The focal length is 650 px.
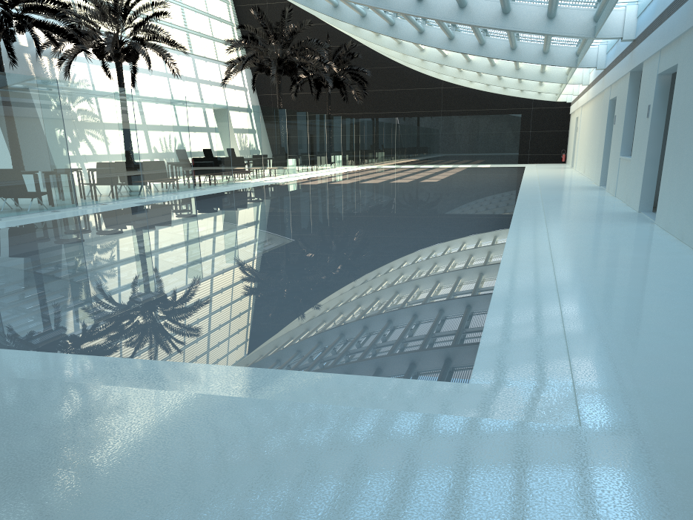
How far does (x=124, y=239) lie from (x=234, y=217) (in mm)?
3166

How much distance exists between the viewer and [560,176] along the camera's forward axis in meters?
24.6

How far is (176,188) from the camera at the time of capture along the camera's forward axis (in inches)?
769

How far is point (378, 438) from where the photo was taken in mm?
2796

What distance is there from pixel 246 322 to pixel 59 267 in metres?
3.66

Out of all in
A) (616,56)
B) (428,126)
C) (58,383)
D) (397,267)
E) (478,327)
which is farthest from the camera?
(428,126)

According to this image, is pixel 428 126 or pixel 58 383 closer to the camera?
pixel 58 383

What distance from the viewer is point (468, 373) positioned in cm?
377

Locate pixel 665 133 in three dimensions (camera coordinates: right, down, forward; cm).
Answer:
(597, -231, 1273)

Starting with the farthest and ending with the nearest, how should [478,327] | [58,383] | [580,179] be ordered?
[580,179] → [478,327] → [58,383]

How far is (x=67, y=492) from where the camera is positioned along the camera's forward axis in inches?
93.2

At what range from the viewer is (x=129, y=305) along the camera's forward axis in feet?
18.6

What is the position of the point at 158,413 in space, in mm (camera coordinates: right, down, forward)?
(-936, 752, 3128)

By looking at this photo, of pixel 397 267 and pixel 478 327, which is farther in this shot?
pixel 397 267

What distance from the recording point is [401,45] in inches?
1098

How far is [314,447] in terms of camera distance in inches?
107

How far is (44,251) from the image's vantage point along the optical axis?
29.0 feet

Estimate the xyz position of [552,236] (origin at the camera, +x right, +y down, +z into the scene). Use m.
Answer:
(2.85, -0.32, 9.17)

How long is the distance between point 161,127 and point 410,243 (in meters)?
12.0

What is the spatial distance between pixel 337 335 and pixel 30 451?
2323 mm

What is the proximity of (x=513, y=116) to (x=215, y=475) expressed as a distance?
1490 inches

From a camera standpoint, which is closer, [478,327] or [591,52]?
[478,327]

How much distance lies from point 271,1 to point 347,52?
7.20m
